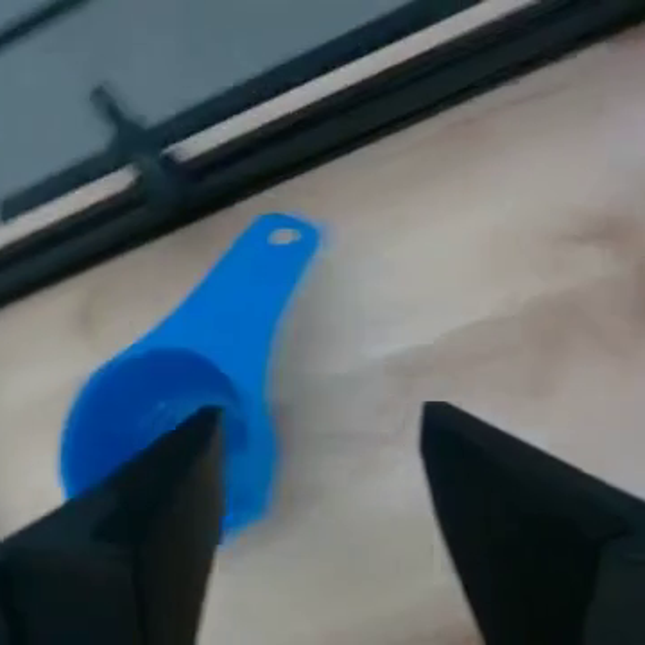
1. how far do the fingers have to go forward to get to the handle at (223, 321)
99 millimetres
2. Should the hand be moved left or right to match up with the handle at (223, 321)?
left
